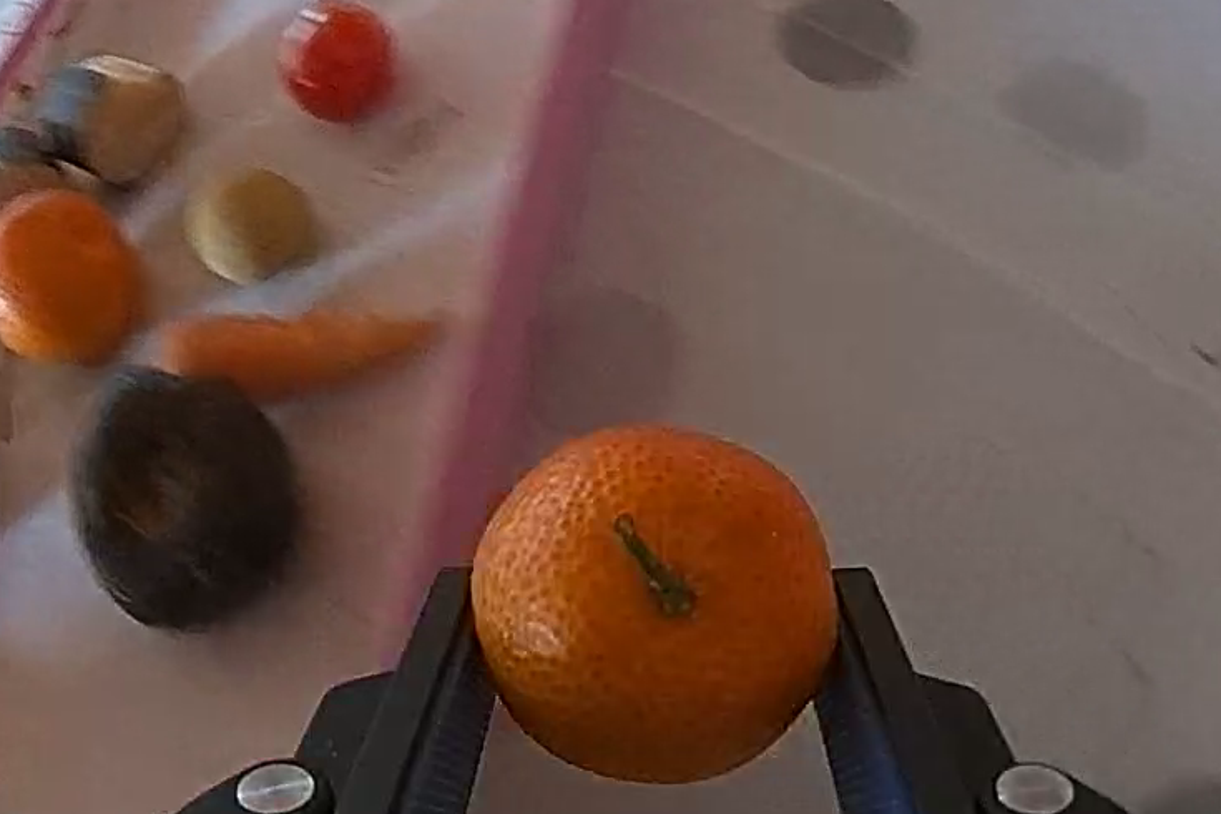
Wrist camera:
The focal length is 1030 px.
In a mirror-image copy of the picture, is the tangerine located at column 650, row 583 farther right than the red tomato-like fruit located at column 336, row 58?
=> No
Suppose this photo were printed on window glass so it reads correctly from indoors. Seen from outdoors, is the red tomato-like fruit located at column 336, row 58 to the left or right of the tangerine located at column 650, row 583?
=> Right
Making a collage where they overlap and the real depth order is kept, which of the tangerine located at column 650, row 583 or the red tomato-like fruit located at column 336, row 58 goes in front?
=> The tangerine
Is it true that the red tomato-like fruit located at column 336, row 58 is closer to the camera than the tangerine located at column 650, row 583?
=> No
